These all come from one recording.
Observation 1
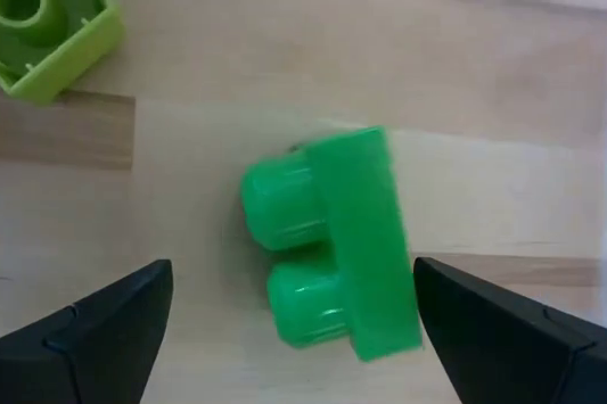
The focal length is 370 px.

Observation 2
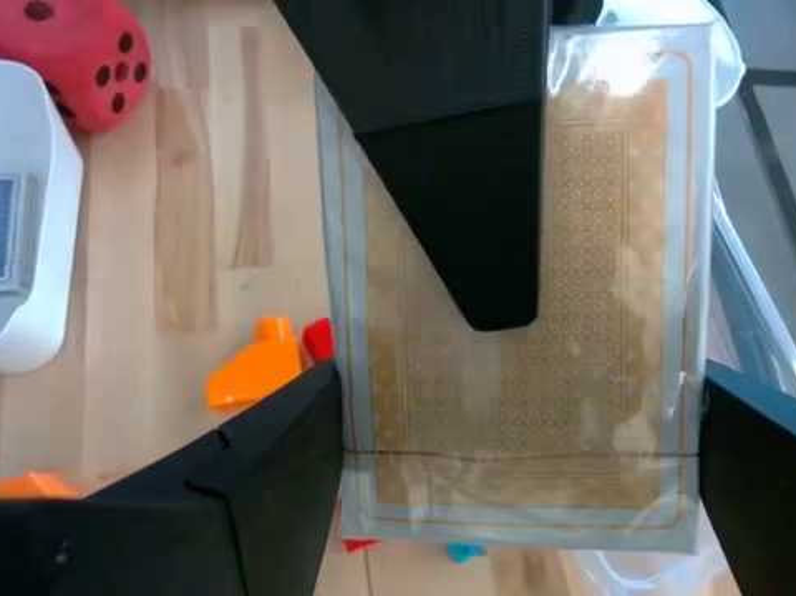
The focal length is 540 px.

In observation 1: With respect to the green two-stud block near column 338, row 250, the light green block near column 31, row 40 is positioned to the left in the frame.
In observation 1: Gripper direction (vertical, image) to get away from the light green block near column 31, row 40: down.
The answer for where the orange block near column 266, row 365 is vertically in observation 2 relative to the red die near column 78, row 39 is down.
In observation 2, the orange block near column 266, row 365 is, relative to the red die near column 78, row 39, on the right.
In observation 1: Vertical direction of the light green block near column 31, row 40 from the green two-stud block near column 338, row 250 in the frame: up
